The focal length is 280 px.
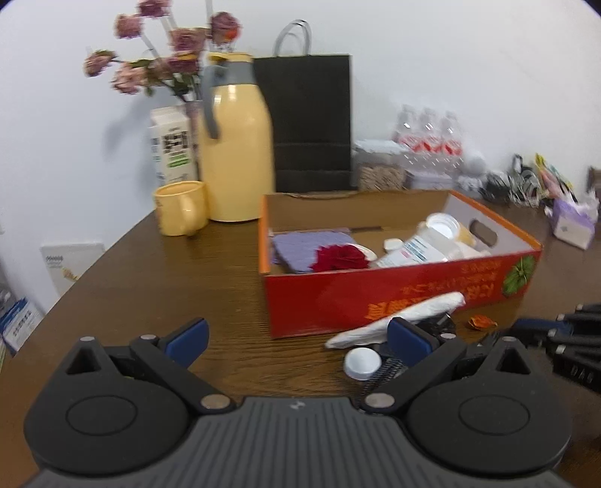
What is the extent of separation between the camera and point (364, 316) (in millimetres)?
246

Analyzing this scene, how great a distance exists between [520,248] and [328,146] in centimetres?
43.6

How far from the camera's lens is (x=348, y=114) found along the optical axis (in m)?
0.543

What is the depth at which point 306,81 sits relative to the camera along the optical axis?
52.0 cm

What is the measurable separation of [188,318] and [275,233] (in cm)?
20.7

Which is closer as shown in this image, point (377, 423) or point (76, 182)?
point (377, 423)

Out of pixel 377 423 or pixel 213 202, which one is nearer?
pixel 377 423

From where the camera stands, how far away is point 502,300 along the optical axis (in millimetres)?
271

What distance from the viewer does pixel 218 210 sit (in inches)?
19.66

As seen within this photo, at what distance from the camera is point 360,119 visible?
654mm

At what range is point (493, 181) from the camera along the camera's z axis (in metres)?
0.646

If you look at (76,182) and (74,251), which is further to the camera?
(74,251)

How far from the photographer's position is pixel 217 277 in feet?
1.147

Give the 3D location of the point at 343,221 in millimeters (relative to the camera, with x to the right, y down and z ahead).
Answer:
(73, -47, 448)

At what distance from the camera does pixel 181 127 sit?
1.692 feet

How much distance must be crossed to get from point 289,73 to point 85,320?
22.92 inches

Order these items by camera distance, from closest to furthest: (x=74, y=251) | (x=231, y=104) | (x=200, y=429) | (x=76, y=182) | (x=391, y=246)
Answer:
(x=200, y=429)
(x=391, y=246)
(x=231, y=104)
(x=76, y=182)
(x=74, y=251)

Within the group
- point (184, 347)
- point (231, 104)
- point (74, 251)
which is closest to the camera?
point (184, 347)

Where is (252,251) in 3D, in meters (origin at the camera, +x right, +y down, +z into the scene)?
(-0.068, 0.001, 0.409)

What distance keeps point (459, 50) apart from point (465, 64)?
0.141 feet

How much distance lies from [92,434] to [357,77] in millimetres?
762

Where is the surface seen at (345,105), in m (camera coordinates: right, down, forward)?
(0.099, -0.309, 0.534)

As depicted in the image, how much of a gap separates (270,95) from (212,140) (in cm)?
19.9
